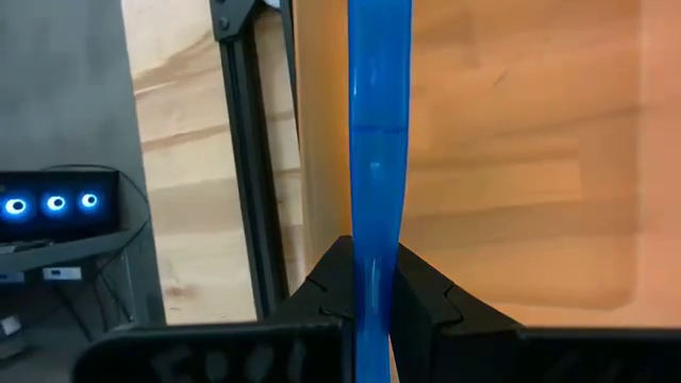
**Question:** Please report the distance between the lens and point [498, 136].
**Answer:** roughly 8.4 inches

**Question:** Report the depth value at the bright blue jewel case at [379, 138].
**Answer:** roughly 3.0 inches

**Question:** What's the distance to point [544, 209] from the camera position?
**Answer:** roughly 8.2 inches

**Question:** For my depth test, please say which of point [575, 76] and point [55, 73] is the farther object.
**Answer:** point [55, 73]

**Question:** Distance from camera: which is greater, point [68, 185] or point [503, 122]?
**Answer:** point [68, 185]

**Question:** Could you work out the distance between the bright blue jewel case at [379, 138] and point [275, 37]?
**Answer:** roughly 8.7 inches

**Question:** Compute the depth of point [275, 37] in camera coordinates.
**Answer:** roughly 10.2 inches

